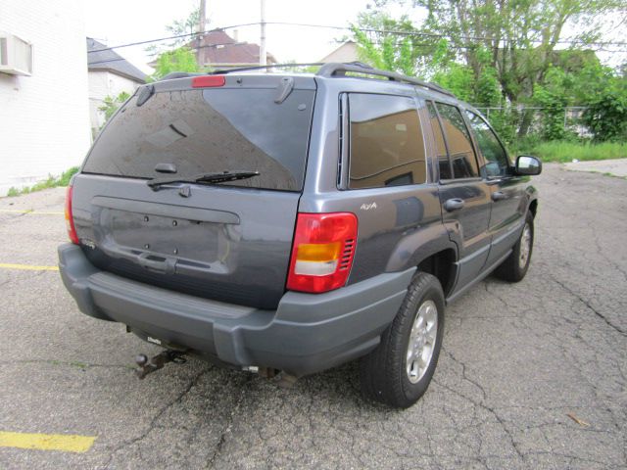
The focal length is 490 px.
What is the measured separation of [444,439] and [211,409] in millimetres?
1273

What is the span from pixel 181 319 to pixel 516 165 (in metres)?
3.40

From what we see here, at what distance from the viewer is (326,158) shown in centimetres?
226

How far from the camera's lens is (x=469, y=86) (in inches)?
906

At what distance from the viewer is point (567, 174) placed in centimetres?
1364

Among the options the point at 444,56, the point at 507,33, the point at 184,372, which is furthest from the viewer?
the point at 507,33

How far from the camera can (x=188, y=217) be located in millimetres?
2359

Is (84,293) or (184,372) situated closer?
(84,293)

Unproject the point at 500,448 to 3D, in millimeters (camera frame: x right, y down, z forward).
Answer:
(945, 1083, 2502)

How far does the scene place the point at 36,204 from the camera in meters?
9.38

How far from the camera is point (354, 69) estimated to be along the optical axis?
9.00ft

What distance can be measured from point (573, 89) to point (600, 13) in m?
7.31

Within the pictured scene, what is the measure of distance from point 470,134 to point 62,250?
9.73 feet

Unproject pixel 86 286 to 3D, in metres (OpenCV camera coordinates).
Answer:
(-1.22, 0.28, 2.66)

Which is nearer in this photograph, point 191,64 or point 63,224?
point 63,224

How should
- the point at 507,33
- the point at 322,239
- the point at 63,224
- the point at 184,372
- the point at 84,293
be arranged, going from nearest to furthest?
the point at 322,239 < the point at 84,293 < the point at 184,372 < the point at 63,224 < the point at 507,33

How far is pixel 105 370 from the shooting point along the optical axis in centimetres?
317

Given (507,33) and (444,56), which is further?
(507,33)

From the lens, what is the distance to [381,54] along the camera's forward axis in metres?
19.3

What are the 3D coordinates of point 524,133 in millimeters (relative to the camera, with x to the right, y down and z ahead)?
(8989, -4317, 21047)

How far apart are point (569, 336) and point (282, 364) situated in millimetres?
2710

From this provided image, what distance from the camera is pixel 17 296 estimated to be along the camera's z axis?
447cm

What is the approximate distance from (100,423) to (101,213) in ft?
3.69
